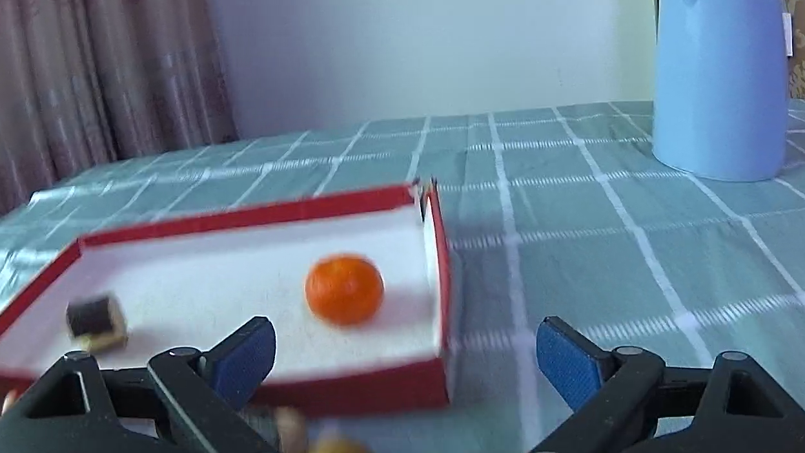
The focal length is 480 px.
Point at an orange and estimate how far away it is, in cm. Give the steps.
Pixel: (341, 286)
Edges: (305, 290), (383, 290)
Size in the image = 383 - 305 = 78 px
Actual size: about 4.4 cm
Depth = focal length * actual size / size in the image = 480 * 4.4 / 78 = 27.1 cm
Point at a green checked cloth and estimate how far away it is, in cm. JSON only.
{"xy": [800, 269], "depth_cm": 23.5}
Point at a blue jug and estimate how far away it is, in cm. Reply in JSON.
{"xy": [722, 64], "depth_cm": 34.7}
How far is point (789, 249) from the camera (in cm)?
25.8
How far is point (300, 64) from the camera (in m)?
1.287
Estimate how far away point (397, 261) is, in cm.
32.5
